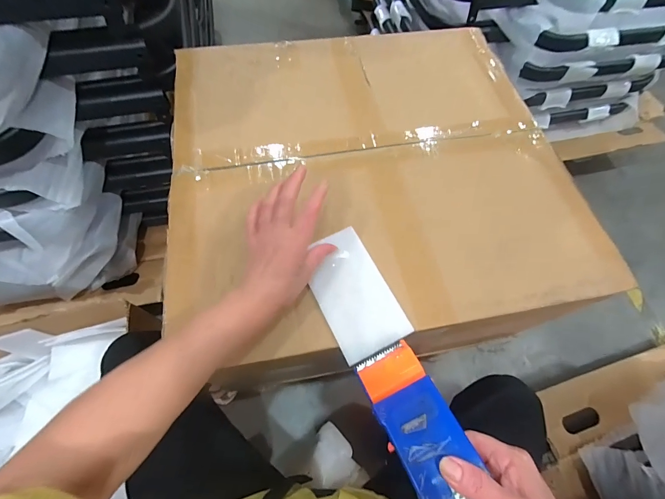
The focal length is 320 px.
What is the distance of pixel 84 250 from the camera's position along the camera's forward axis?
26.03 inches

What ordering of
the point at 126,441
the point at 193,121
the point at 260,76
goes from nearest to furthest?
the point at 126,441, the point at 193,121, the point at 260,76

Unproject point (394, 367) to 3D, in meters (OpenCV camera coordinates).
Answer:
(0.059, 0.111, 0.304)

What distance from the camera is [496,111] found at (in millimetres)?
507

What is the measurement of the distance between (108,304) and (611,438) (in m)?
1.065

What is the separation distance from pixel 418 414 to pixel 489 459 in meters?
0.065

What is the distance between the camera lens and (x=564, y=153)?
115.1 centimetres

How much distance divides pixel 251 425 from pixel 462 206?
0.717 meters

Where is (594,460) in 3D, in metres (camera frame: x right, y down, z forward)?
(0.514, 0.414, 0.635)

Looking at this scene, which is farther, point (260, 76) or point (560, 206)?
point (260, 76)

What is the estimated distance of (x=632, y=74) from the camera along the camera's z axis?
0.967 meters

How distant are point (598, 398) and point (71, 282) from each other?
1210 mm

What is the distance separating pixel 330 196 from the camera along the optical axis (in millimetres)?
418

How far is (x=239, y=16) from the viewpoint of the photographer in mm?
1776

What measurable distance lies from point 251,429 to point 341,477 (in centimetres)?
36.4

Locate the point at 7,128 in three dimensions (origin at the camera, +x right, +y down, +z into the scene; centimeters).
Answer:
(-46.5, -17.3, 46.3)

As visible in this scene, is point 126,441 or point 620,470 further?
point 620,470

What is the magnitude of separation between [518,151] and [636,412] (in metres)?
0.564

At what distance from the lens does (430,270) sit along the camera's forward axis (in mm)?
389

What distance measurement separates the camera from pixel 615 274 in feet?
1.279

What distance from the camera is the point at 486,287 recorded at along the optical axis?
384mm

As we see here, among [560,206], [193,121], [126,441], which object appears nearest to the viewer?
[126,441]

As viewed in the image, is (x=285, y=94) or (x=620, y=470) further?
(x=620, y=470)
